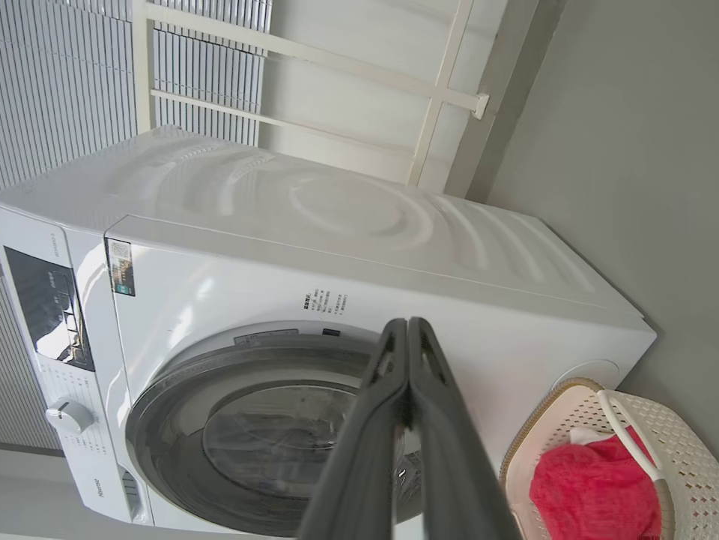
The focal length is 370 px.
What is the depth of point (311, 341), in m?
0.419
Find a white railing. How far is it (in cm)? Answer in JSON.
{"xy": [468, 100], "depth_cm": 119.2}
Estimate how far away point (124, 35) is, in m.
1.026
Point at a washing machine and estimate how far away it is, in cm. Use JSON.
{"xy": [215, 261], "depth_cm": 39.1}
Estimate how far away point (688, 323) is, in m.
0.482
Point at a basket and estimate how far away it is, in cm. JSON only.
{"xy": [701, 511], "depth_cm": 34.5}
